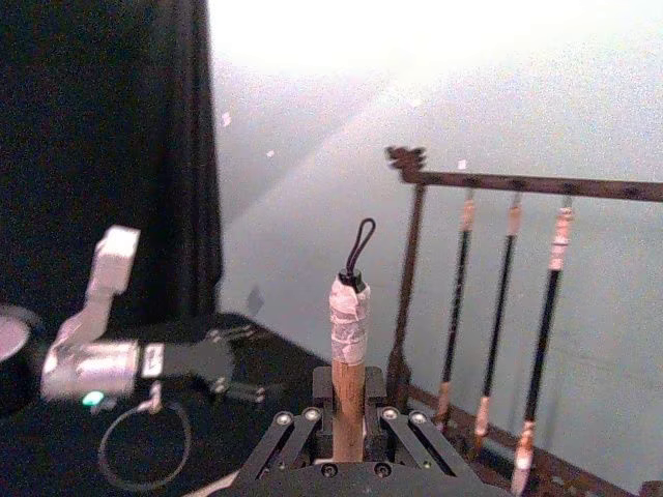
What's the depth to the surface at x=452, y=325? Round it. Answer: about 40 cm
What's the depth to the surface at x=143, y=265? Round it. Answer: about 94 cm
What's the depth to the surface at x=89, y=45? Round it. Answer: about 82 cm
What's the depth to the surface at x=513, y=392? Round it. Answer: about 50 cm
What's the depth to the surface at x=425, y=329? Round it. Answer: about 59 cm
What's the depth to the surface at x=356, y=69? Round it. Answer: about 64 cm
